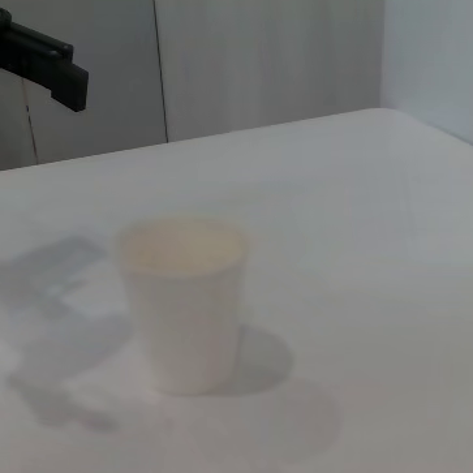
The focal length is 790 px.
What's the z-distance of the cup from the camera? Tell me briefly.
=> The distance between the lens and the cup is 40.0 centimeters.
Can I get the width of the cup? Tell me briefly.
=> The physical width of the cup comes out to 5.8 centimeters.
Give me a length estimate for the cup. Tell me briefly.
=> Lengthwise, the cup comes in at around 9.8 centimeters.
